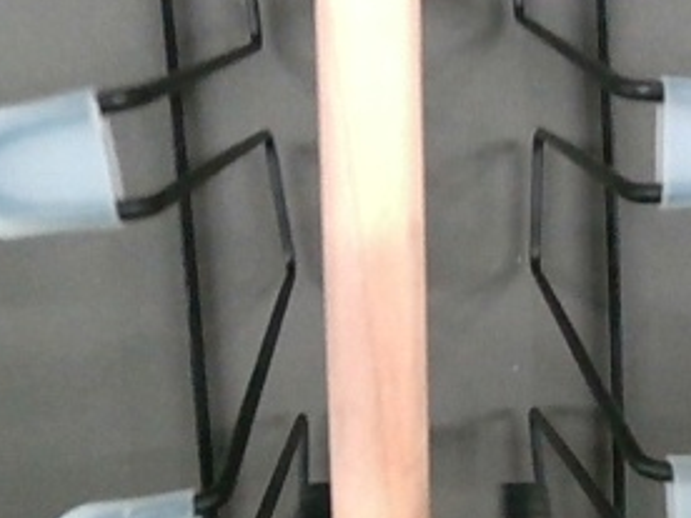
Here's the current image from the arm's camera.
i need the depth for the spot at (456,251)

Somewhere near 0.309 m.

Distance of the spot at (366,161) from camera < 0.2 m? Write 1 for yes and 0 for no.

1

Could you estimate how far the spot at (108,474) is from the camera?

Maybe 0.327 m.

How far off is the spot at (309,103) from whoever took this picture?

0.305 m, roughly.

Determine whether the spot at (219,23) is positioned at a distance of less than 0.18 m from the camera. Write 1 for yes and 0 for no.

0

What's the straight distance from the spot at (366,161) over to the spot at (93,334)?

Around 0.214 m, point to point.

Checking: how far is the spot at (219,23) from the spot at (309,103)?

The distance is about 0.036 m.

